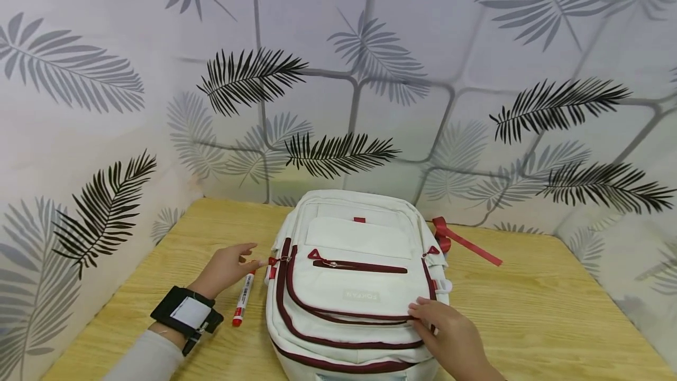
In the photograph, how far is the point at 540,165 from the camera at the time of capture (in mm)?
605

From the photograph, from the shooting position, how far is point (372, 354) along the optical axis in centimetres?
38.6

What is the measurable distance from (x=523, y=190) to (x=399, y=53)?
1.487 feet

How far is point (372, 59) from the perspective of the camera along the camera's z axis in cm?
50.7

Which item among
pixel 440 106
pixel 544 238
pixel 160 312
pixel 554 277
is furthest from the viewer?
pixel 544 238

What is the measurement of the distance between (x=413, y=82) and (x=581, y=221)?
1.934ft

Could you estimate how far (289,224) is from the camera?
590 mm

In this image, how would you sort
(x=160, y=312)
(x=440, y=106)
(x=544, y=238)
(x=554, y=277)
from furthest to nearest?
(x=544, y=238), (x=554, y=277), (x=440, y=106), (x=160, y=312)

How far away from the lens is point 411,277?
0.468 m

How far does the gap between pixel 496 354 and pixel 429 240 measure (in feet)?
0.787

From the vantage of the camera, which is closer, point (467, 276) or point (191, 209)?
point (467, 276)

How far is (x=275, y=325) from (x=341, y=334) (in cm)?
10.4

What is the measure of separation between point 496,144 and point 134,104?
0.691 m

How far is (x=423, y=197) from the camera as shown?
2.336ft

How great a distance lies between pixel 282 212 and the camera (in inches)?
29.10

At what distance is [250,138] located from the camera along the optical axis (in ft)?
2.050

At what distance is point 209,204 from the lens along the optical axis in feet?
2.445

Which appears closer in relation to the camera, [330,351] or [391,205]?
[330,351]

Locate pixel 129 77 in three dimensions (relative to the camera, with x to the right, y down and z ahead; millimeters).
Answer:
(-329, -199, 431)

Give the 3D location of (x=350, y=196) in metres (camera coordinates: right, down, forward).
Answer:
(0.034, 0.015, 0.691)

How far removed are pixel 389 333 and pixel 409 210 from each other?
1.128 ft

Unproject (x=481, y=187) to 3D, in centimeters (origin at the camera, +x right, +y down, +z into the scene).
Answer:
(34.8, -0.9, 65.8)

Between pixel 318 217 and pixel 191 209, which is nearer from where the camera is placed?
pixel 318 217
